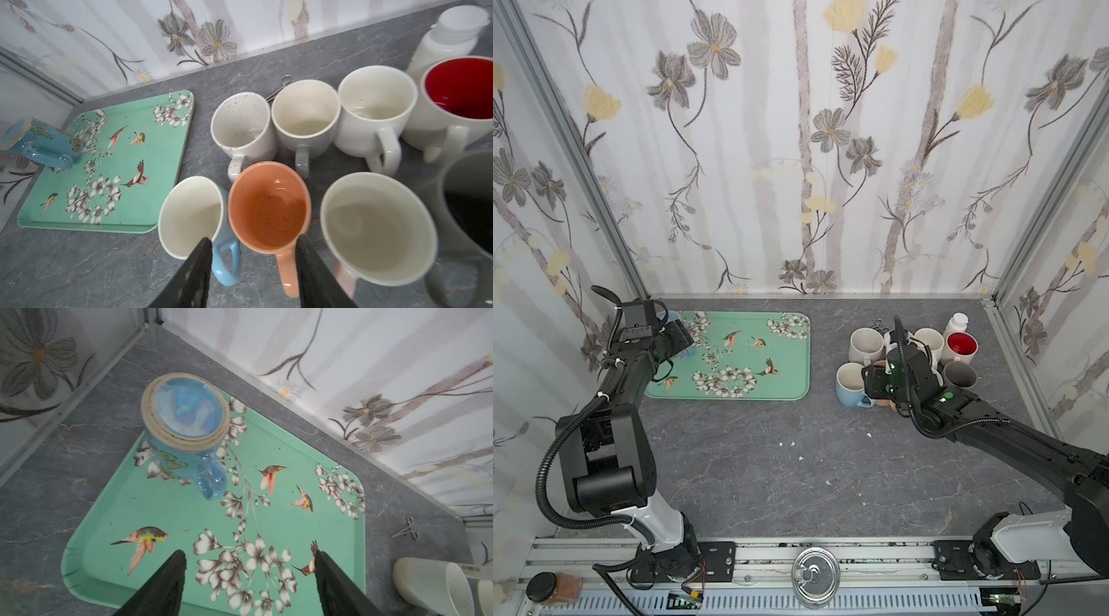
[request] Is the green tray seen at (79, 574) within a radius of 0.09 m around the gripper fingertips? Return a boolean.
[reply] False
[request] Gripper needs to go left or right to reach the translucent blue mug seen at (184, 415)?
[reply] Left.
[request] Forward gap along the gripper's pointing direction between gripper tips and the translucent blue mug seen at (184, 415)?
[reply] 0.103 m.
